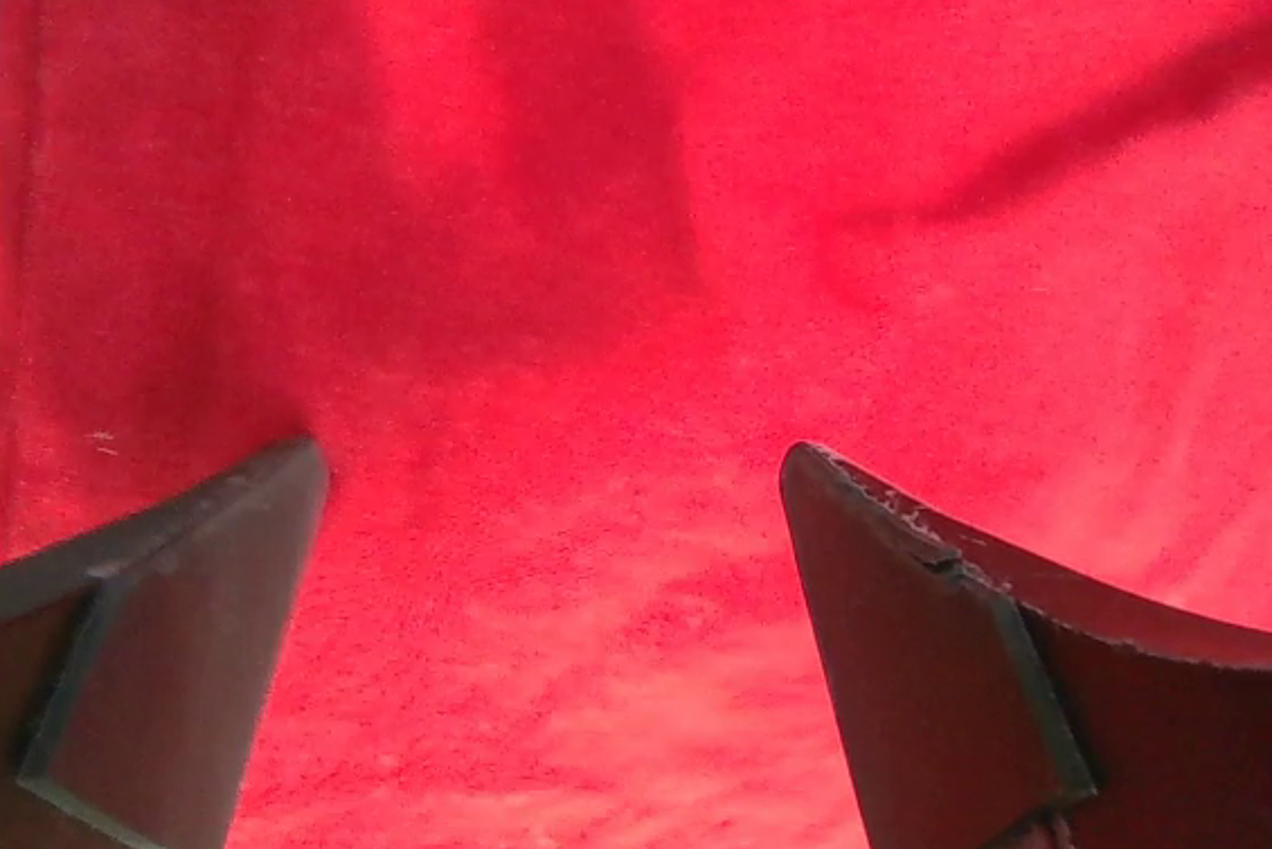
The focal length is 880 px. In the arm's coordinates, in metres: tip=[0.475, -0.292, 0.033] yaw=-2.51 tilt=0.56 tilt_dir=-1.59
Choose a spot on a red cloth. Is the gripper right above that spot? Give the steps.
Red cloth: pixel (563, 158)
Where the gripper would land: (517, 423)
Gap right in the image ≈ 0.008 m
Gap up in the image ≈ 0.049 m
Image right, in the arm's axes = (cos(yaw), sin(yaw)) = (cos(-2.51), sin(-2.51)) = (-0.807, -0.590)
Image up, in the arm's axes = (-sin(yaw), cos(yaw)) = (0.590, -0.807)
Move = gap right × image right + gap up × image up = 0.008 × (-0.807, -0.590) + 0.049 × (0.590, -0.807) = (0.022, -0.044) m
Goal = tip + move = (0.475, -0.292) + (0.022, -0.044) = (0.497, -0.336) m
Distance to move = √(0.022² + (-0.044)²) = 0.049 m
Lined up (within 0.02 m)? 0.049 ≥ 0.02, so no
